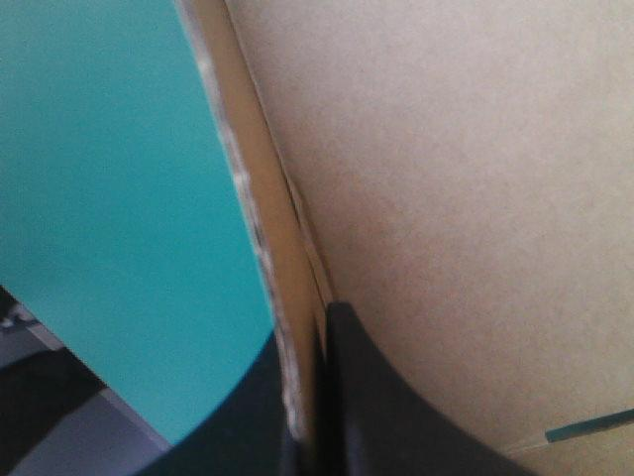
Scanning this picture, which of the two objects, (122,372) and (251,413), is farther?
(122,372)

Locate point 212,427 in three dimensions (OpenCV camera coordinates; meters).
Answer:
(-0.014, 0.030, 0.070)

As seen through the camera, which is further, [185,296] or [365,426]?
[185,296]

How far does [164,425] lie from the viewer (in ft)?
1.294

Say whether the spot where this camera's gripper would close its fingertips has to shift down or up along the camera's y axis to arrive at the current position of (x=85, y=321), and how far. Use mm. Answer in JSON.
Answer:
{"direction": "down", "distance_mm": 54}

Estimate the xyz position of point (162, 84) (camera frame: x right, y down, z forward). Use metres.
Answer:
(-0.077, -0.066, 0.252)

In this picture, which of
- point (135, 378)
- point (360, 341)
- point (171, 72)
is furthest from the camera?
point (135, 378)

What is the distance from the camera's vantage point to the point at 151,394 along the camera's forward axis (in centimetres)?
38.5

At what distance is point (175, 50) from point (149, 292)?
0.168 meters

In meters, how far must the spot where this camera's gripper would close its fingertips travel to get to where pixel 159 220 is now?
0.202

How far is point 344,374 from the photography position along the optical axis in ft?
0.279

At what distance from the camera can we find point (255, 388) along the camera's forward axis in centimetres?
8.1

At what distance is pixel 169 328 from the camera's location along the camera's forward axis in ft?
1.107

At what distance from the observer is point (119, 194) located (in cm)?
30.6

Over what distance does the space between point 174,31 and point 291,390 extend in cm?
20.4

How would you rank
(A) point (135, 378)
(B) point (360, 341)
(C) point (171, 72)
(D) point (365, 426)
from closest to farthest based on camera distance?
(D) point (365, 426)
(B) point (360, 341)
(C) point (171, 72)
(A) point (135, 378)

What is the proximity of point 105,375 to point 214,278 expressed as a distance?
0.187 meters

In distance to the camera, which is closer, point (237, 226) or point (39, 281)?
point (237, 226)

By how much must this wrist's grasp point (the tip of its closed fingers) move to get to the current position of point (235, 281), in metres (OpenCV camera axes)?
(-0.047, 0.008, 0.166)

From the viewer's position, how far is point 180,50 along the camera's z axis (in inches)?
9.37

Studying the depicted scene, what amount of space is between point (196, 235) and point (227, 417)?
8.73 inches

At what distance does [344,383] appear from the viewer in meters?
0.082

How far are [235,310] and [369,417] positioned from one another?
234 millimetres

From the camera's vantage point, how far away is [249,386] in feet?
0.270

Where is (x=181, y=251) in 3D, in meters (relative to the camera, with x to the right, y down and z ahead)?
(-0.080, 0.023, 0.299)

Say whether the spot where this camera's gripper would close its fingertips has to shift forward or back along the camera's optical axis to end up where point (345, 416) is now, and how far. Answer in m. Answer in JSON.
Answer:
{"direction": "back", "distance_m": 0.045}

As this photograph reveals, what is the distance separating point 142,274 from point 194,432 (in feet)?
0.908
